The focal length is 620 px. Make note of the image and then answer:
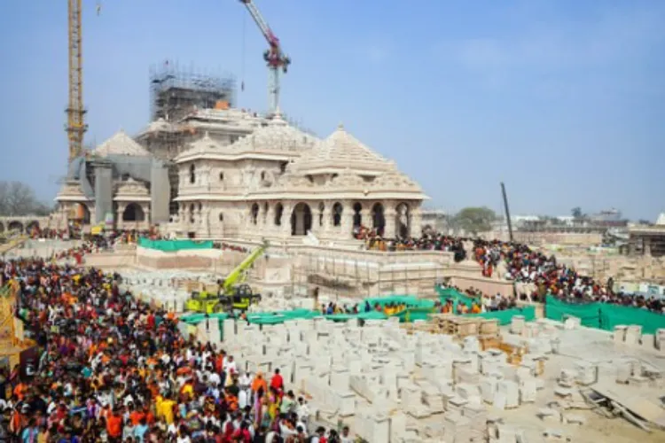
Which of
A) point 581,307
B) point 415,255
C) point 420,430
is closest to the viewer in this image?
point 420,430

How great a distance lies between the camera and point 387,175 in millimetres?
34438

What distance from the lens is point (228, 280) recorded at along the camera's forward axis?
25.1m

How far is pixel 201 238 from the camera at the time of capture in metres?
42.6

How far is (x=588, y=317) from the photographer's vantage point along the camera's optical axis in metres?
20.4

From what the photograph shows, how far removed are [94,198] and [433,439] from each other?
44.4 metres

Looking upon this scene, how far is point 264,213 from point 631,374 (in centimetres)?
2878

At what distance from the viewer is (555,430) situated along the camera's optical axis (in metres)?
11.1

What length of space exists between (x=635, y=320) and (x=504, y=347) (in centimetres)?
494

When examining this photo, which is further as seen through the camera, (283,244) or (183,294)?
(283,244)

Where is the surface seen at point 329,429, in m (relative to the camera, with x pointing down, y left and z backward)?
(3.73, 0.06, -11.07)

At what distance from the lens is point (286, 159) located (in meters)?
44.6

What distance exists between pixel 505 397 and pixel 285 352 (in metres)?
5.37

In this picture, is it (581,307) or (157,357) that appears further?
(581,307)

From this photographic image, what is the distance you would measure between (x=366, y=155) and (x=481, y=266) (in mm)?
14740

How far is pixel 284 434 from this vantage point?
1000 centimetres

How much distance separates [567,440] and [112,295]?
17.0 m

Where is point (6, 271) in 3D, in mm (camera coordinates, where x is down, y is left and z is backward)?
(2287, 14873, -28141)

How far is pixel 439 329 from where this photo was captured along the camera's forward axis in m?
19.0

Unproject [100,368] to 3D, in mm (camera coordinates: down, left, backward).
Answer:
(3144, 4968, -13211)

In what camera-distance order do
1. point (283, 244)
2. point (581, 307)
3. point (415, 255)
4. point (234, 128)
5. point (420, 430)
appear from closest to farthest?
point (420, 430) < point (581, 307) < point (415, 255) < point (283, 244) < point (234, 128)

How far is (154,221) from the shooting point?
166ft

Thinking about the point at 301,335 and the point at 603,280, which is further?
the point at 603,280
